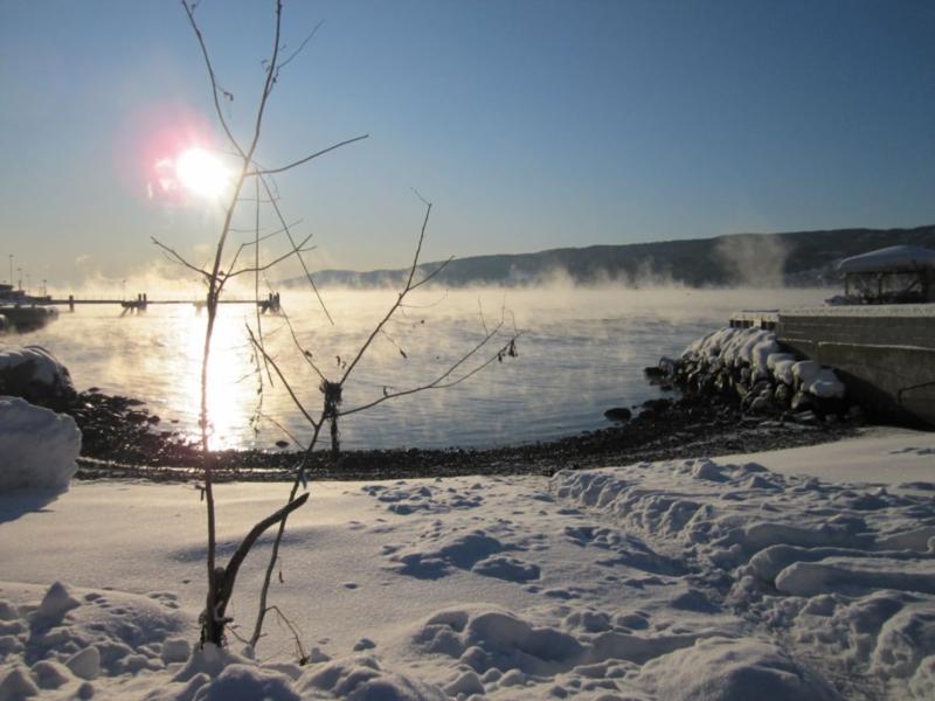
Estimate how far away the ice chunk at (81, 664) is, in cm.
320.1
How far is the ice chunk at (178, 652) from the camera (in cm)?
349.6
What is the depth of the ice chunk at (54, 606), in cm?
375.8
